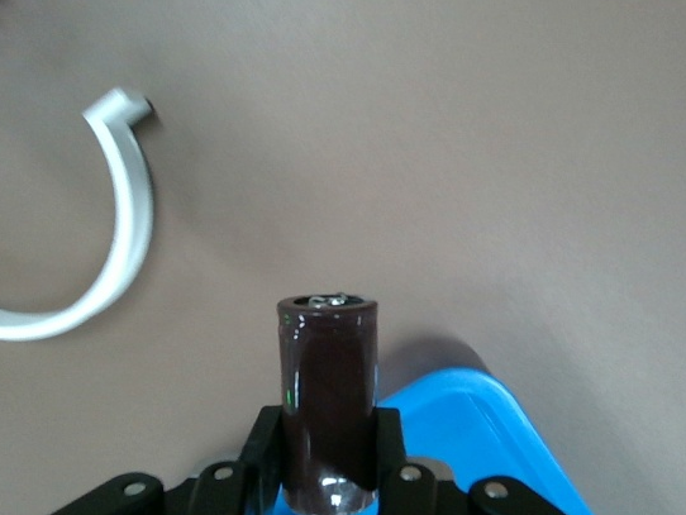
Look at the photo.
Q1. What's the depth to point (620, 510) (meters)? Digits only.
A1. 0.314

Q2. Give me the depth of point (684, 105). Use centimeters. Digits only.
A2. 26.4

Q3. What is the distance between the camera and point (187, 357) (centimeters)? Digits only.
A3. 31.3

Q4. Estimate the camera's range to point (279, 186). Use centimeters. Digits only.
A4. 28.8

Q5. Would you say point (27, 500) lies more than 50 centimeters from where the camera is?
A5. no

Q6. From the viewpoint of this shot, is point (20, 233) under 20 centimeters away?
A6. no

